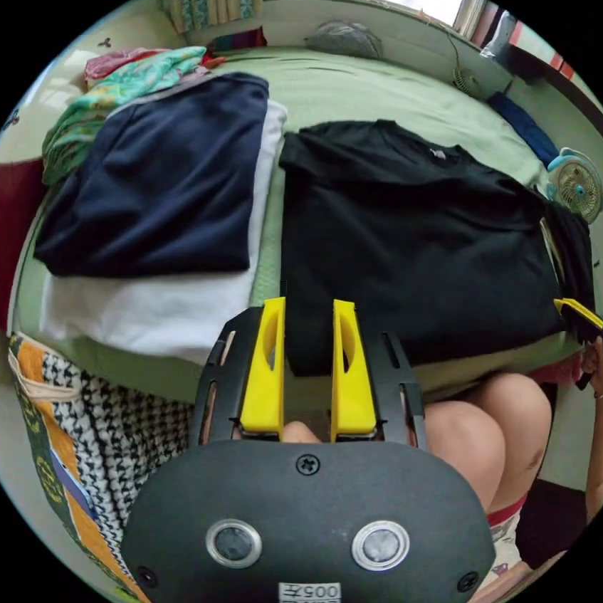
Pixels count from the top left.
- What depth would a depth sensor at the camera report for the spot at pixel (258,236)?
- Depth: 21.0cm.
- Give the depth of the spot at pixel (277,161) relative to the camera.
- Maybe 23.3cm.
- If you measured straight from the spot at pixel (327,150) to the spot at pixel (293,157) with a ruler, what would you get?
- About 4.9cm apart.
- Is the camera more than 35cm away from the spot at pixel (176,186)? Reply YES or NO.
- NO
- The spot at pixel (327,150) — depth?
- Maybe 22.2cm.
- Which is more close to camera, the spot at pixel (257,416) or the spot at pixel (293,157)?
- The spot at pixel (257,416) is closer to the camera.
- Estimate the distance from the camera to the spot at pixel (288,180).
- Approximately 21.9cm.
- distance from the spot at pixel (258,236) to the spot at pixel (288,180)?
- About 8.2cm, straight-line.
